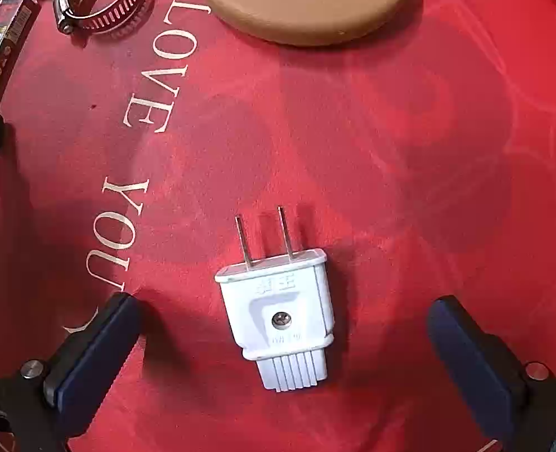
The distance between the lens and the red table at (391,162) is 4 inches.
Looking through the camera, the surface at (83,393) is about 3 inches away.
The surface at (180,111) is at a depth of 4 inches.
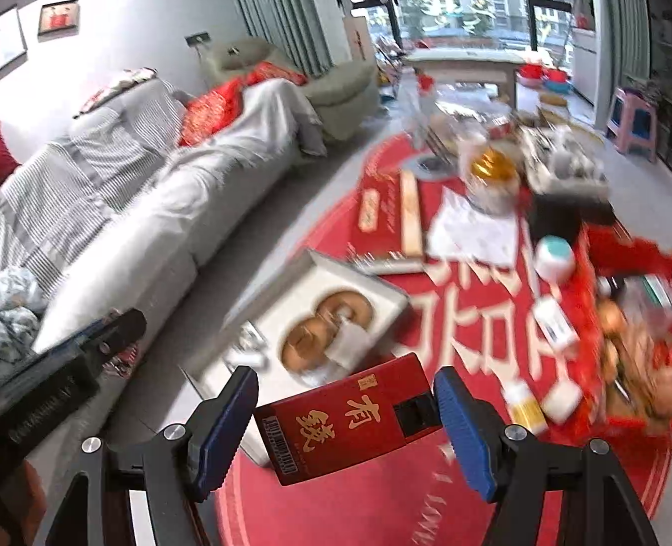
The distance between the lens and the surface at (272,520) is 10 inches.
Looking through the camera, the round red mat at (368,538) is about 9 inches away.
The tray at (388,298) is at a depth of 17 inches.
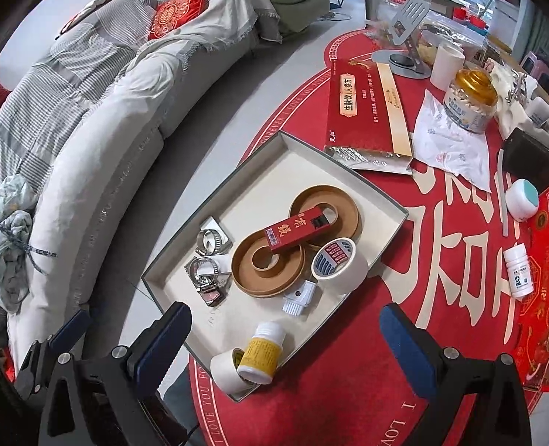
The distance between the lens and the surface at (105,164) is 24 inches.
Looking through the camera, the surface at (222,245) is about 11 inches away.
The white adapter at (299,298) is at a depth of 9 inches.
